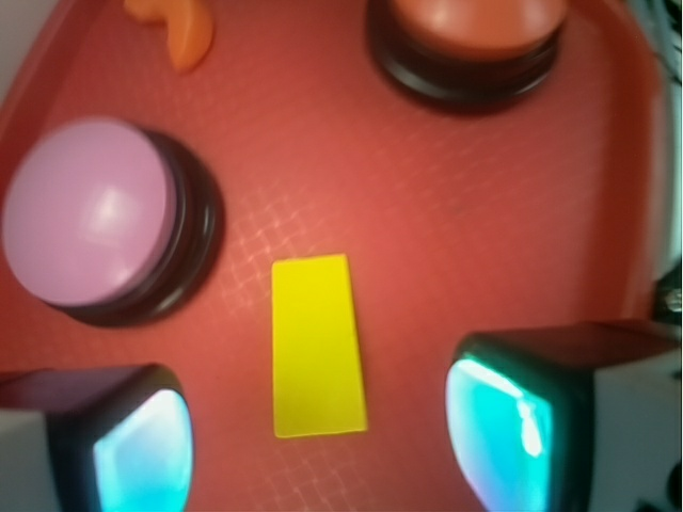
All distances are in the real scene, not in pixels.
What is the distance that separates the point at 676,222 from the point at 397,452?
0.153m

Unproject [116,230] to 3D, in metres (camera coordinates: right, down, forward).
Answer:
(-0.072, -0.010, 0.119)

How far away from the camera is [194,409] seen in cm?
14.2

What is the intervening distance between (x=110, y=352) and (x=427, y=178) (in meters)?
0.157

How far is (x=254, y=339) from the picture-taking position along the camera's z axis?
14.4 cm

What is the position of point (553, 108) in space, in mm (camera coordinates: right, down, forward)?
(105, -70, 153)

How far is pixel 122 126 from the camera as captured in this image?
12.8 centimetres

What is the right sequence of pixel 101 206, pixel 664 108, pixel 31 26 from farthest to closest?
pixel 31 26
pixel 664 108
pixel 101 206

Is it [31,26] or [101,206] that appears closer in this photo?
[101,206]

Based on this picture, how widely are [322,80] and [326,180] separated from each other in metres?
0.050

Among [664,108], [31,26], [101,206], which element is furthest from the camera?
[31,26]

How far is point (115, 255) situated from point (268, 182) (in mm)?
68

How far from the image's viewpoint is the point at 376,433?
13.6 centimetres

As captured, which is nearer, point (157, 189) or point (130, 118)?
point (157, 189)

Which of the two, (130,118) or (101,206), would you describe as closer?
(101,206)

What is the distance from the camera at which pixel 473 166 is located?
151 mm

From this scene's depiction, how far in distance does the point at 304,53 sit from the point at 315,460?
18.1cm

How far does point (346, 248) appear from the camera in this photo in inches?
5.85

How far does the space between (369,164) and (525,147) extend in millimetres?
70

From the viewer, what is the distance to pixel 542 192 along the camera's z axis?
0.147m

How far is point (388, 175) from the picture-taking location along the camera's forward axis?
15.3 centimetres

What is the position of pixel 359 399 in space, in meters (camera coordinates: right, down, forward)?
(0.012, 0.048, 0.121)

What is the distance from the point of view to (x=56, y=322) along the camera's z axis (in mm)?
153
